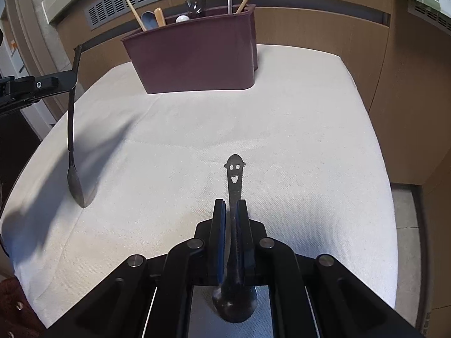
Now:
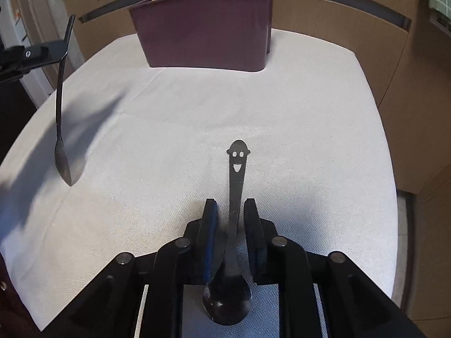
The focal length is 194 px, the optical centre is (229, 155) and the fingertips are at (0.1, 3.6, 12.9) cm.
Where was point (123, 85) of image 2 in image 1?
[125, 113]
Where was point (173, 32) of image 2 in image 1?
[166, 59]
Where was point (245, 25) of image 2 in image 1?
[231, 46]
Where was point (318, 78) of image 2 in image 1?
[305, 87]
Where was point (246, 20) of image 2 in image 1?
[231, 41]
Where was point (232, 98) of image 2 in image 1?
[225, 116]
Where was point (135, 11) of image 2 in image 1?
[127, 41]
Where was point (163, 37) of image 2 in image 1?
[157, 65]
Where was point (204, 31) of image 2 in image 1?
[194, 56]
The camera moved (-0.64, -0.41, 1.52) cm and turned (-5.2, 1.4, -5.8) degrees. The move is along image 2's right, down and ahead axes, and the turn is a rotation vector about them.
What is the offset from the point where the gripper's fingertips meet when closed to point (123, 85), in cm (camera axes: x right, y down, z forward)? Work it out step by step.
Match in image 1: (125, 113)
Lens distortion: too large to triangulate
Depth ≈ 23.3 cm
Right of the camera ≈ -15.0 cm
Down from the camera ≈ -9.9 cm
Offset = (right, down, depth) - fingertips = (-15.0, -9.9, 23.3) - (0.1, 3.6, 12.9) = (-15.1, -13.5, 10.4) cm
Would the fingertips close on that exact spot? no
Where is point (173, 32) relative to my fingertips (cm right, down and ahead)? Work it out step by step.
Match in image 1: (166, 59)
Lens distortion: too large to triangulate
Depth ≈ 19.8 cm
Right of the camera ≈ -6.9 cm
Down from the camera ≈ -15.3 cm
Offset = (right, down, depth) - fingertips = (-6.9, -15.3, 19.8) - (0.1, 3.6, 12.9) = (-7.0, -18.9, 6.9) cm
Would the fingertips close on that exact spot? no
